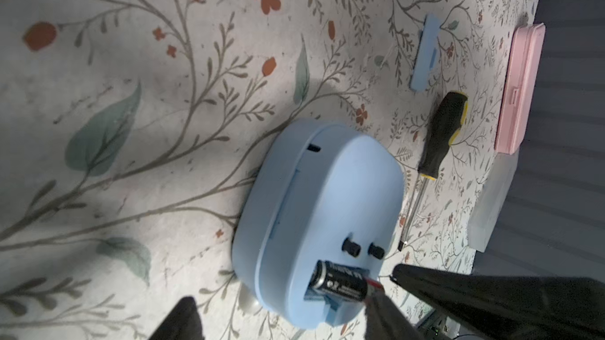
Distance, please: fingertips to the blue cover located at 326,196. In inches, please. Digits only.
1.7
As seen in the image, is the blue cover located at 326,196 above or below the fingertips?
above
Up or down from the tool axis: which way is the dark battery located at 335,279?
down
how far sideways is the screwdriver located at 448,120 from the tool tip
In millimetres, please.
154 to the right
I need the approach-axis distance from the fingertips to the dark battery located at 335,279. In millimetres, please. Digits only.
31
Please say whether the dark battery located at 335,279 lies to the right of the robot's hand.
yes
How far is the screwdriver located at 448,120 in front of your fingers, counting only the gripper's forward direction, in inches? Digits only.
7.5
